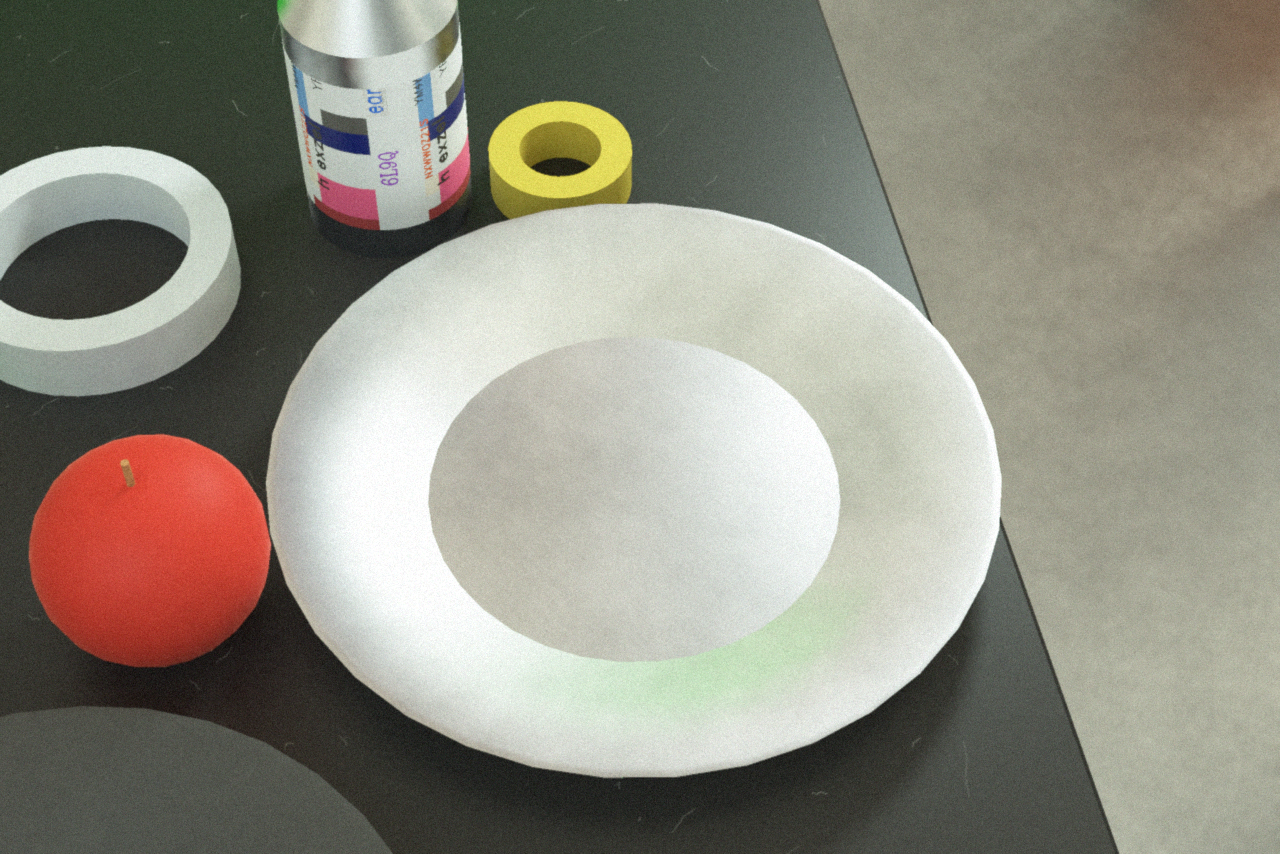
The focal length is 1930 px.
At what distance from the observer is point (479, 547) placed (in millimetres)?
645

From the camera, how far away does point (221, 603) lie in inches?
23.07

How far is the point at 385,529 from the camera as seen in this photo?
643 mm

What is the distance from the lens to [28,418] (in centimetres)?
68.4

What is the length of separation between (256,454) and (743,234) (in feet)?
0.641

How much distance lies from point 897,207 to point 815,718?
156.1cm

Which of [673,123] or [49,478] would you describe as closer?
[49,478]

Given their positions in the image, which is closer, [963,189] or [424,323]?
[424,323]

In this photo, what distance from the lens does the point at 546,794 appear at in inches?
23.25

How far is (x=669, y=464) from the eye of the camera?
0.669 meters

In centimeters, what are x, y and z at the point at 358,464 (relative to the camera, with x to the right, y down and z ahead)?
(-9.6, 1.3, 65.7)

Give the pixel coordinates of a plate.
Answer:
[633,490]

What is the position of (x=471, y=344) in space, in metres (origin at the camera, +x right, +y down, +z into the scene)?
(-0.061, -0.030, 0.697)

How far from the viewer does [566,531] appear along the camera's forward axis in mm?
650

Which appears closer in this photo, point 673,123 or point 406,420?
point 406,420

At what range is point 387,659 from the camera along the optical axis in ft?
1.967

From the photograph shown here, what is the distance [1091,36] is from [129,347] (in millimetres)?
1811

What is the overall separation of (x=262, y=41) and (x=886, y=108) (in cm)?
146.3
